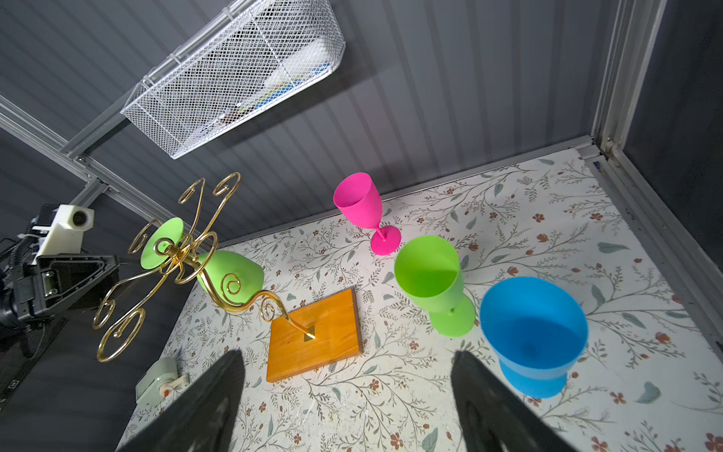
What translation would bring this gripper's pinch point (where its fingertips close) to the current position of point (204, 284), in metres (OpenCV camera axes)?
(-0.199, 0.033, 0.260)

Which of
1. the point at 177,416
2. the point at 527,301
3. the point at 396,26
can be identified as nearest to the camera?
the point at 177,416

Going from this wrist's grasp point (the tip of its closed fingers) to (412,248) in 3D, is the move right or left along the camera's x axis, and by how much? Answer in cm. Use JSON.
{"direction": "right", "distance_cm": 9.2}

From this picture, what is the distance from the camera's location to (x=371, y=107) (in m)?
0.52

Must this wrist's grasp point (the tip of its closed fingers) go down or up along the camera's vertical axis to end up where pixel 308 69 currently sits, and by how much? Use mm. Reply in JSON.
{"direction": "up", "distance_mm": 255}

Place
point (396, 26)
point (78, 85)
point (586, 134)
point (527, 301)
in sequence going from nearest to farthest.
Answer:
point (527, 301) < point (396, 26) < point (586, 134) < point (78, 85)

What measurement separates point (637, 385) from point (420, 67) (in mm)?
508

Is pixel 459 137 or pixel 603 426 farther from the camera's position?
pixel 459 137

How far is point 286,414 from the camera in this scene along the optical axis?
0.47 meters

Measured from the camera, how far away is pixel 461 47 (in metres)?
0.43

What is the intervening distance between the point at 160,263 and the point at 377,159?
0.47 m

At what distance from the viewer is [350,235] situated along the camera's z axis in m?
0.65

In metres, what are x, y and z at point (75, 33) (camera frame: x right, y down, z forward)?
(-0.513, -0.331, 0.476)

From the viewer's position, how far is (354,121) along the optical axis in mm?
551

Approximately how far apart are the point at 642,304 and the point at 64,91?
1119 mm

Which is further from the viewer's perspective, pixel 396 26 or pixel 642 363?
pixel 396 26

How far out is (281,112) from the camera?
0.55 m

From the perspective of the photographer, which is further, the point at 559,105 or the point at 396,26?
the point at 559,105

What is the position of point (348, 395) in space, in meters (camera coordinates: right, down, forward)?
(0.001, 0.284, 0.438)

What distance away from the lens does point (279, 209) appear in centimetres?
81.1

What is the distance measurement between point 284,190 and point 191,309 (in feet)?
1.56

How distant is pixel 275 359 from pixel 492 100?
2.134 ft

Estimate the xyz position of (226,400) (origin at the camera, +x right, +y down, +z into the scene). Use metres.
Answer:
(-0.039, 0.055, 0.082)

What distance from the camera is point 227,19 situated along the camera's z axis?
0.41 metres

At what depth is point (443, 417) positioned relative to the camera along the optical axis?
0.36 metres

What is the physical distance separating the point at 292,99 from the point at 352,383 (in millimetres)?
526

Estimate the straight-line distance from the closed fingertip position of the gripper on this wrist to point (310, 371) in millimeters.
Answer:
469
